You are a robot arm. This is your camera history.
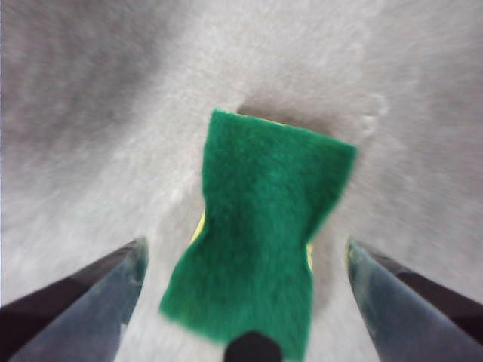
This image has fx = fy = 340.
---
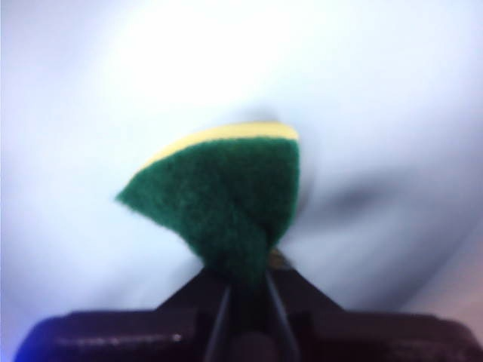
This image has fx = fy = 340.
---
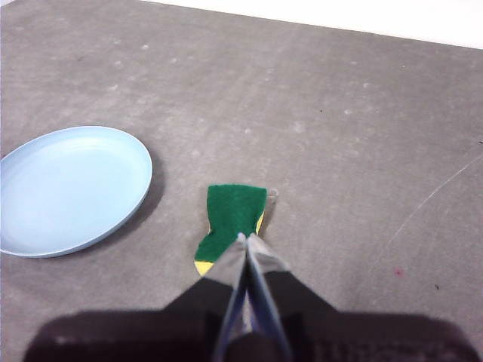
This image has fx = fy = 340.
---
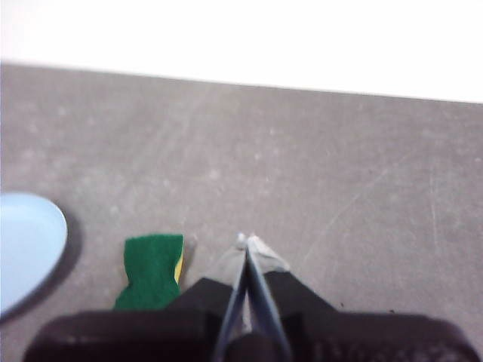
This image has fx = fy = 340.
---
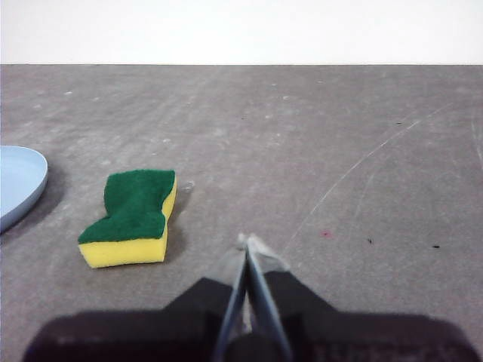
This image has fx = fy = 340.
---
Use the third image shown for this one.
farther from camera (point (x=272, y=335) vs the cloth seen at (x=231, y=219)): The cloth seen at (x=231, y=219).
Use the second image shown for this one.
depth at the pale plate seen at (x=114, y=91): 13.0cm.
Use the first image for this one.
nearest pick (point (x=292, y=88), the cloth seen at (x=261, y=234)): The cloth seen at (x=261, y=234).
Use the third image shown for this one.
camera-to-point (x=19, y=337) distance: 31.1cm.
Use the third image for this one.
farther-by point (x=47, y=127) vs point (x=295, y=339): 44.6cm.
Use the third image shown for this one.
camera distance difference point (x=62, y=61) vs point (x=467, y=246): 26.7cm.
